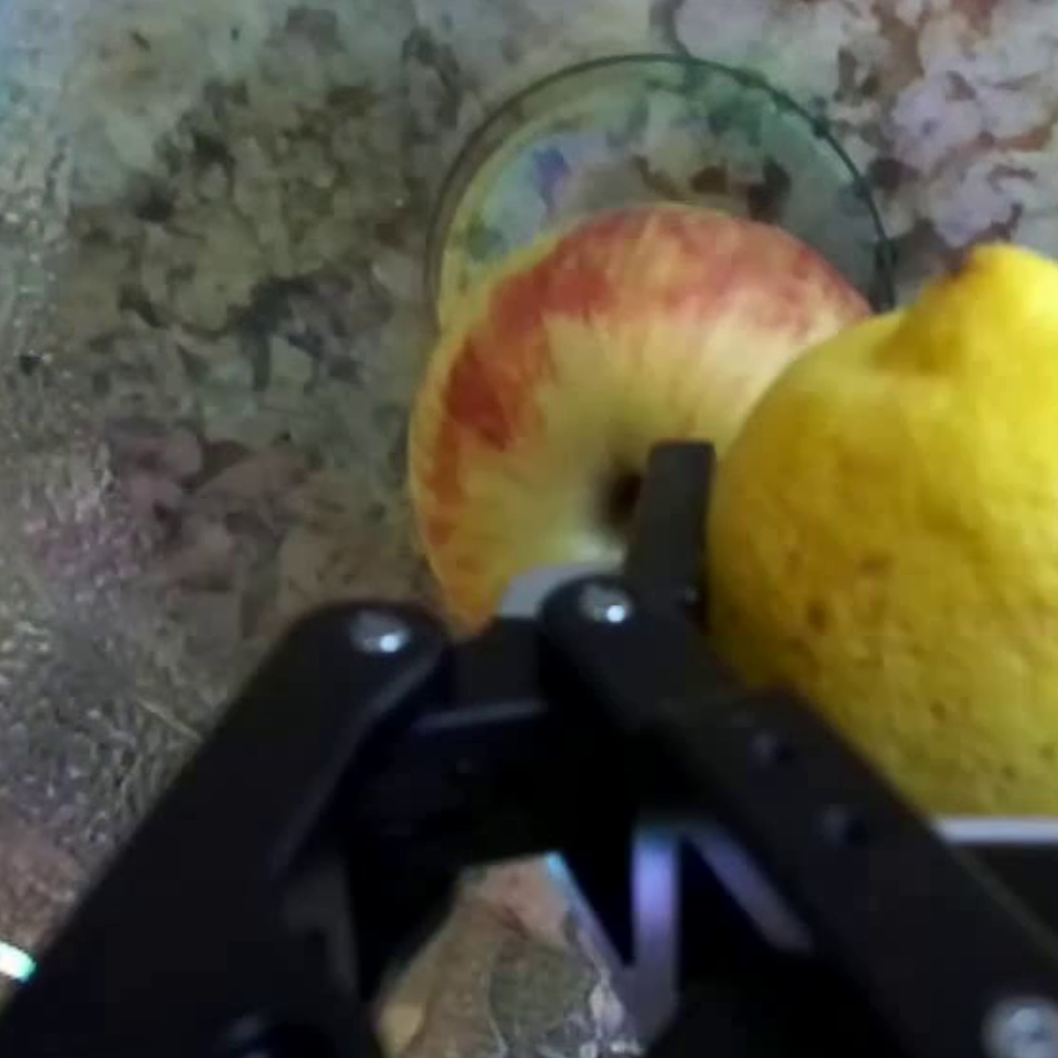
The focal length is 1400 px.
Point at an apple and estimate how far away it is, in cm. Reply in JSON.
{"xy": [613, 352], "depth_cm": 20.0}
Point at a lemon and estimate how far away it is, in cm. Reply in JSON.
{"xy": [1030, 571], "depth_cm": 11.5}
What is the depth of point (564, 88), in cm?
25.8
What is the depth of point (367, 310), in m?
0.277
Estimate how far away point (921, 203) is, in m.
0.256
